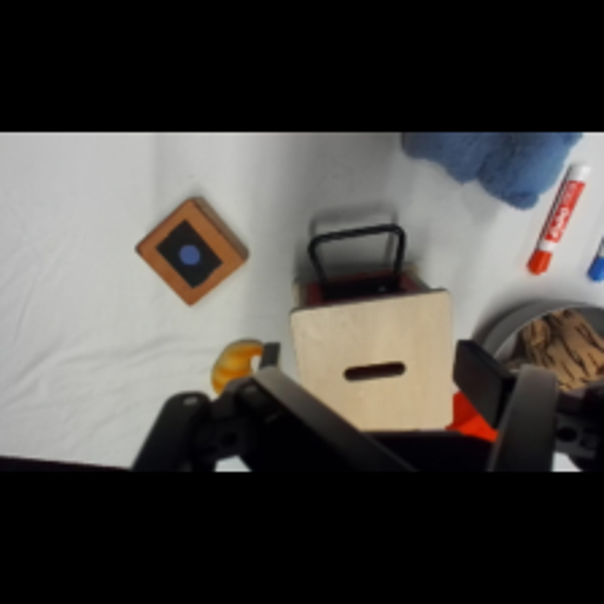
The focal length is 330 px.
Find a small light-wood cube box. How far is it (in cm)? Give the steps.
Location: (192, 249)
Edge pixels: (165, 219), (220, 283)
Size in the image = √((220 − 165)² + (283 − 219)²) = 84 px
Real size ≈ 9.0 cm
Distance from the camera = focal length × real size ÷ size in the image = 330 × 9.0 ÷ 84 = 35.4 cm
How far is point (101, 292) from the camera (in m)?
0.423
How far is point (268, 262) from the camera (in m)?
0.410
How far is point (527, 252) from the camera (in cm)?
40.3
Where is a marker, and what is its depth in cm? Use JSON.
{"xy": [578, 173], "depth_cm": 36.2}
